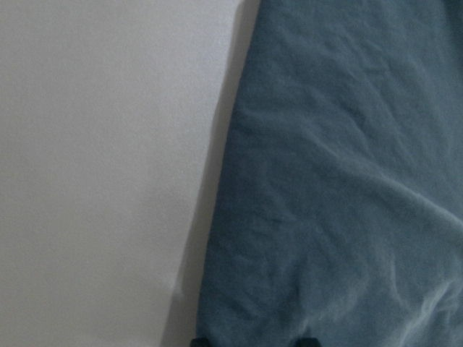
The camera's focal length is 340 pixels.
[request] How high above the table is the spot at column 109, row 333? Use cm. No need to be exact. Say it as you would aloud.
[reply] Zero centimetres.
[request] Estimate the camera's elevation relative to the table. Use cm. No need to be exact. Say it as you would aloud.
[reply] Fifteen centimetres.
